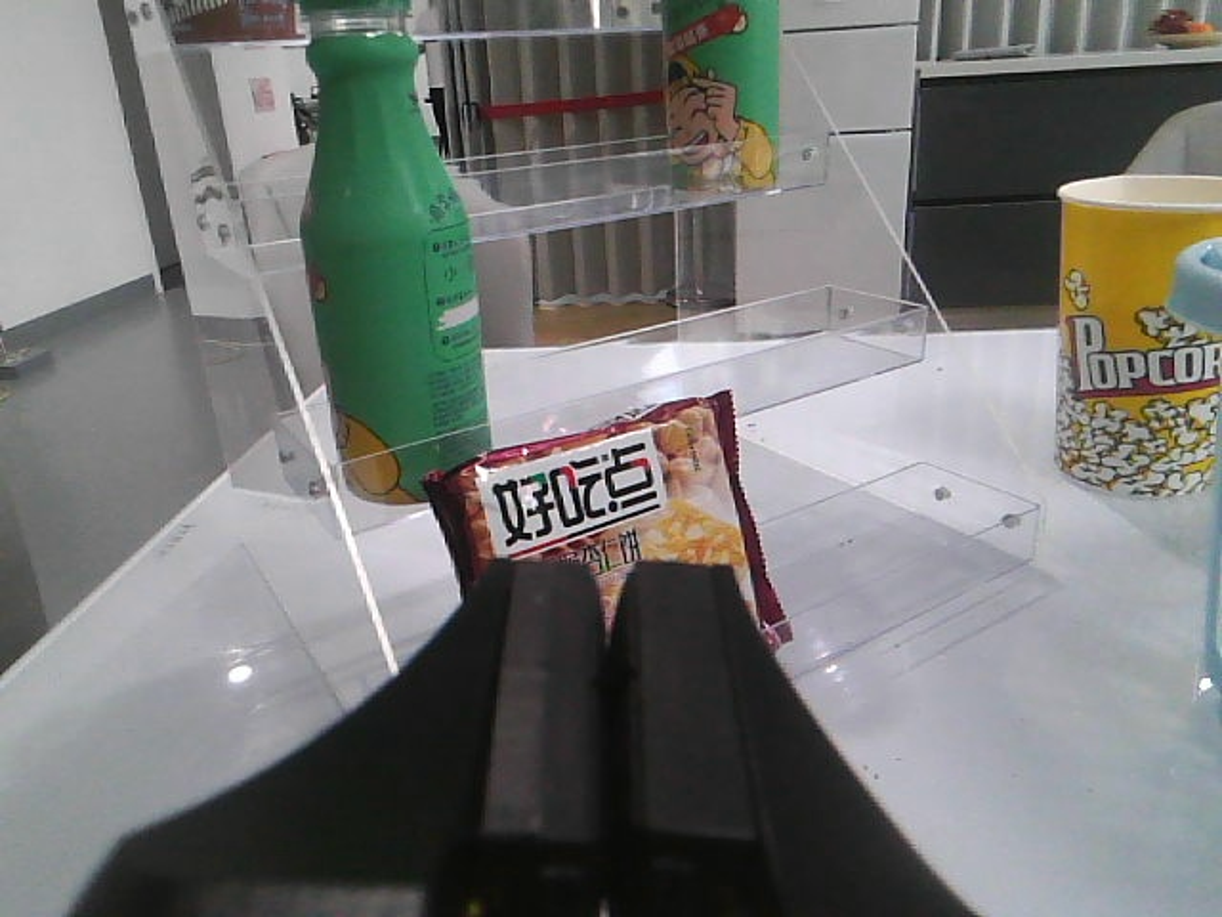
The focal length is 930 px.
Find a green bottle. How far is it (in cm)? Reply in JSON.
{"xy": [392, 287], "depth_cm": 35.7}
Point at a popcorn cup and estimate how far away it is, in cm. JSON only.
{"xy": [1137, 335], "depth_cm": 53.2}
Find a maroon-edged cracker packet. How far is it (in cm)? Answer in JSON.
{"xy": [621, 505], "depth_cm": 37.9}
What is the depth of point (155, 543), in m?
0.592
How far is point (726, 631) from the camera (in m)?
0.098
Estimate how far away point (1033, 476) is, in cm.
60.8
